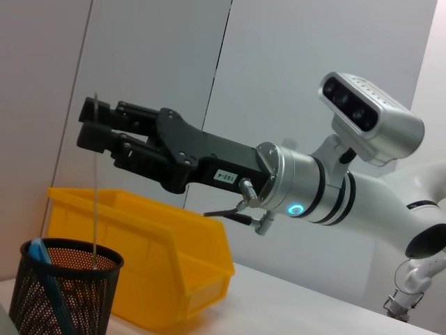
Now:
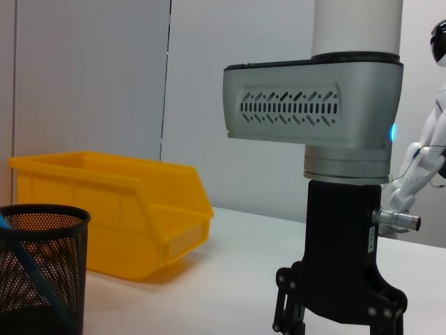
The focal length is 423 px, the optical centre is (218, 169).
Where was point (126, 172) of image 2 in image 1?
[155, 216]
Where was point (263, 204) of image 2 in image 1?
[283, 266]
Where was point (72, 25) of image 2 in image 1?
[128, 71]
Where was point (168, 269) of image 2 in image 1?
[183, 323]
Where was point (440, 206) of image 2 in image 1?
out of view
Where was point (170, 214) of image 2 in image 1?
[192, 265]
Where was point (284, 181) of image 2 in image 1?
[307, 247]
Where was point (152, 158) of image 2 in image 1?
[178, 204]
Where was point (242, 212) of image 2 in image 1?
[260, 272]
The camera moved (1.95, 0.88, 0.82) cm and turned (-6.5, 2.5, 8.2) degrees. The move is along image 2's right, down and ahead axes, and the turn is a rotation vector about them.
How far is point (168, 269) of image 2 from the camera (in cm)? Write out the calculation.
Same point in image 1: (183, 323)
Lens distortion: small
Corrected for the turn = (183, 323) rotated by (6.5, -2.5, -8.2) degrees = (184, 276)
Disparity in x = 184 - 168 = 16 px
Pixels from centre = 184 - 218 = -34 px
Depth = (focal length * move right - pixels from centre * move ahead) / disparity = (423 * 1.95 - (-34) * 0.82) / 16 = (824.85 - (-27.88)) / 16 = 852.73 / 16 = 53.3 cm
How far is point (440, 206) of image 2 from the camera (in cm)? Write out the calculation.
Same point in image 1: out of view, so can't triangulate
Depth by eye ~ 216.5 cm
